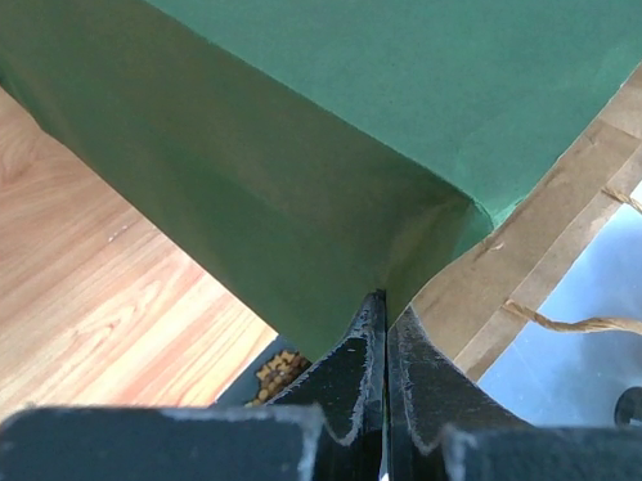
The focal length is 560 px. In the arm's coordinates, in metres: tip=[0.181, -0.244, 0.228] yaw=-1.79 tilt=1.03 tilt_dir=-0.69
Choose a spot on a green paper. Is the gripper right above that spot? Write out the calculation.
Green paper: at (323, 85)
Going straight down, the gripper lands at: (157, 259)
Error right in the picture ≈ -0.031 m (measured in the arm's xy plane; from this camera angle, the point appears right of the landing spot)
Error up in the picture ≈ 0.050 m
Picture right, in the arm's axes = (cos(yaw), sin(yaw)) = (cos(-1.79), sin(-1.79)) = (-0.217, -0.976)
Picture up, in the arm's axes = (-sin(yaw), cos(yaw)) = (0.976, -0.217)
Move = error right · picture right + error up · picture up = -0.031 · (-0.217, -0.976) + 0.050 · (0.976, -0.217) = (0.056, 0.019) m
Goal = tip + move = (0.181, -0.244) + (0.056, 0.019) = (0.237, -0.225) m
Distance to move = √(0.056² + 0.019²) = 0.059 m
Lined up (within 0.02 m)? 0.059 ≥ 0.02, so no
